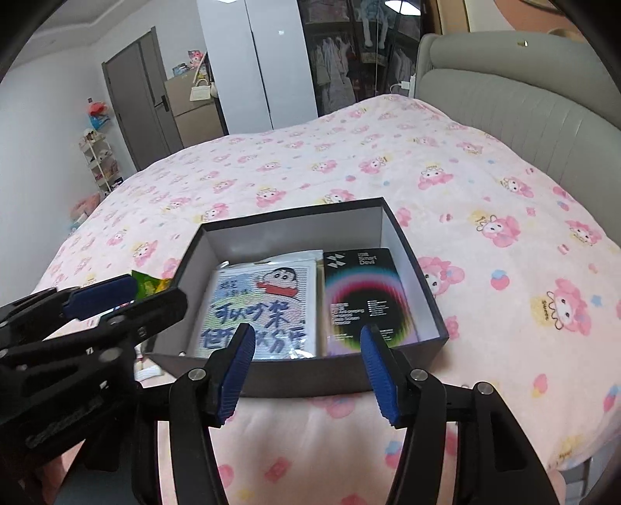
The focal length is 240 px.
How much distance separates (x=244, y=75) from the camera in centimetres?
140.6

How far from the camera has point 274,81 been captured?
146.2 cm

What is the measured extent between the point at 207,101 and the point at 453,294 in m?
2.217

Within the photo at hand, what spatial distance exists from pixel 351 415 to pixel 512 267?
279 mm

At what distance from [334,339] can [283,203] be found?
39.1 cm

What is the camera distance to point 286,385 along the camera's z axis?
0.222 metres

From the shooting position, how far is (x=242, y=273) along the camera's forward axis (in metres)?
0.366

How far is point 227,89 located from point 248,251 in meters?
1.853

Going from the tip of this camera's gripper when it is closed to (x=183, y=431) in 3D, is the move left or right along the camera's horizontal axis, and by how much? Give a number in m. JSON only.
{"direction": "left", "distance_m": 0.035}

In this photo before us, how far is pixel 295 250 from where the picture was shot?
1.307ft

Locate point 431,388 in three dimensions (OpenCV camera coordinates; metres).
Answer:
(0.042, 0.041, 0.065)

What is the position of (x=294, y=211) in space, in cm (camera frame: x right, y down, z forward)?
(-1.9, -8.2, 35.5)

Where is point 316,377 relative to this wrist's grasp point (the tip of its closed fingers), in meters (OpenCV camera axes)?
(0.008, 0.066, 0.077)

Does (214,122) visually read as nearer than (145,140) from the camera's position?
Yes

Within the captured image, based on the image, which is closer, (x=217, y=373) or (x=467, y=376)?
(x=217, y=373)

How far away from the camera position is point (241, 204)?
0.585m

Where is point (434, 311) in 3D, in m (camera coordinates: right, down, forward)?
(0.119, 0.042, 0.199)

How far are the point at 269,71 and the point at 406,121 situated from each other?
4.384 ft

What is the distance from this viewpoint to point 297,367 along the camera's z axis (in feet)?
0.621

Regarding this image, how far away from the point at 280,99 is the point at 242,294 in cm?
185.6

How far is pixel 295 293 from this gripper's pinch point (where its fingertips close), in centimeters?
18.8

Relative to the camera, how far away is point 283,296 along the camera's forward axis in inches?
12.46

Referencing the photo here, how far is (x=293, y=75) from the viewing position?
142.7cm

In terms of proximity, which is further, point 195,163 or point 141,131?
point 141,131

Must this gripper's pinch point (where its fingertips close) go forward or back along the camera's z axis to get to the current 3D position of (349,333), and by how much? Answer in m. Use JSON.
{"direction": "forward", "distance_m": 0.134}

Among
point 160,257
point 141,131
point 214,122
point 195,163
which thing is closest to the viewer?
point 160,257

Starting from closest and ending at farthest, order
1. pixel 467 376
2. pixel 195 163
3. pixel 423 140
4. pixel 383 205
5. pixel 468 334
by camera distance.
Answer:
pixel 467 376, pixel 468 334, pixel 383 205, pixel 423 140, pixel 195 163
